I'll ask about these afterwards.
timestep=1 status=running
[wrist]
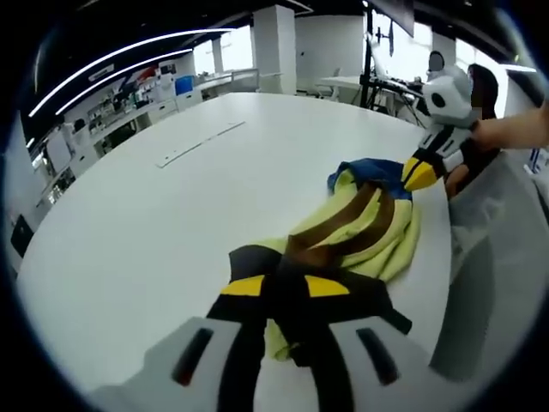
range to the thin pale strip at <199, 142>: 17.0 inches
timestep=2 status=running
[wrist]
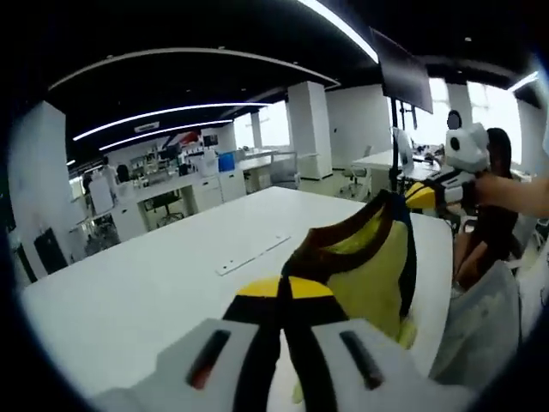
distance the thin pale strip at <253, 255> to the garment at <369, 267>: 18.8 inches
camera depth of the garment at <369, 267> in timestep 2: 5.9 inches
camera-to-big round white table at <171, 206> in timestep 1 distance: 10.2 inches
